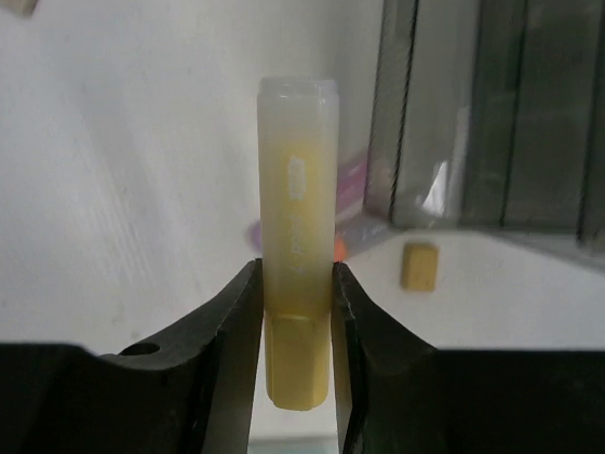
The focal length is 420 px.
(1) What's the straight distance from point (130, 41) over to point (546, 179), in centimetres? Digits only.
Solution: 26
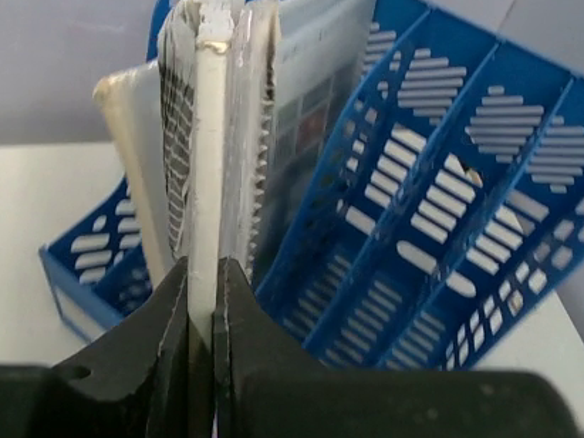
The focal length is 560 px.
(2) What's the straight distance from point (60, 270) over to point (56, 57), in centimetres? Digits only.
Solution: 28
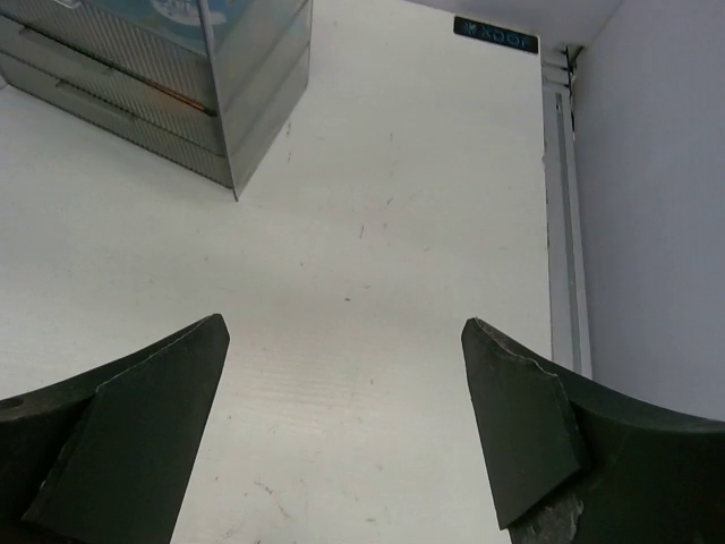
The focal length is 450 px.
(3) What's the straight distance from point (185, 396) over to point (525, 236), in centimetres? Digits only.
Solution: 39
